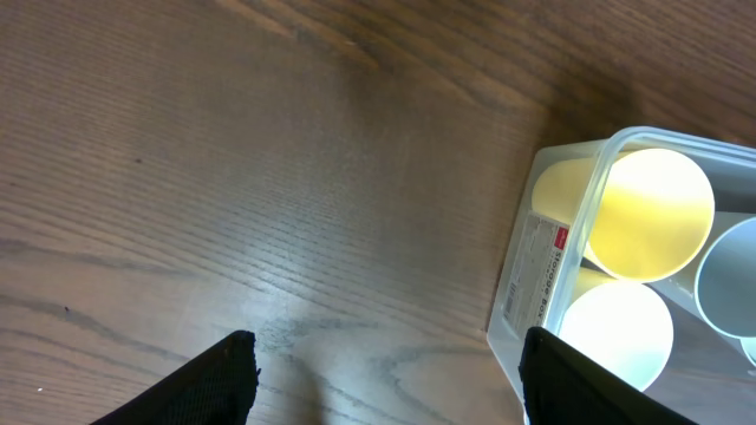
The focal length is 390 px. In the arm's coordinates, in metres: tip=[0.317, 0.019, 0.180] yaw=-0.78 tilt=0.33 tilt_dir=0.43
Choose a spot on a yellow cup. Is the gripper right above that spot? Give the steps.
Yellow cup: pixel (655, 217)
Going straight down, the gripper lands at: (349, 219)
Error right in the picture ≈ 0.185 m
Error up in the picture ≈ 0.011 m
Picture right, in the arm's axes = (cos(yaw), sin(yaw)) = (cos(-0.78), sin(-0.78)) = (0.711, -0.703)
Picture up, in the arm's axes = (-sin(yaw), cos(yaw)) = (0.703, 0.711)
Move = error right × picture right + error up × picture up = 0.185 × (0.711, -0.703) + 0.011 × (0.703, 0.711) = (0.139, -0.122) m
Target = tip + move = (0.317, 0.019) + (0.139, -0.122) = (0.456, -0.103) m
Length of the move = √(0.139² + (-0.122)²) = 0.185 m
Lined up (within 0.02 m)? 0.185 ≥ 0.02, so no
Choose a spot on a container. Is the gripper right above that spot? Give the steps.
Container: pixel (547, 242)
Going straight down, the gripper lands at: (349, 219)
Error right in the picture ≈ 0.118 m
Error up in the picture ≈ -0.004 m
Picture right, in the arm's axes = (cos(yaw), sin(yaw)) = (cos(-0.78), sin(-0.78)) = (0.711, -0.703)
Picture up, in the arm's axes = (-sin(yaw), cos(yaw)) = (0.703, 0.711)
Move = error right × picture right + error up × picture up = 0.118 × (0.711, -0.703) + (-0.004) × (0.703, 0.711) = (0.081, -0.086) m
Target = tip + move = (0.317, 0.019) + (0.081, -0.086) = (0.398, -0.067) m
Length of the move = √(0.081² + (-0.086)²) = 0.118 m
Lined up (within 0.02 m)? 0.118 ≥ 0.02, so no
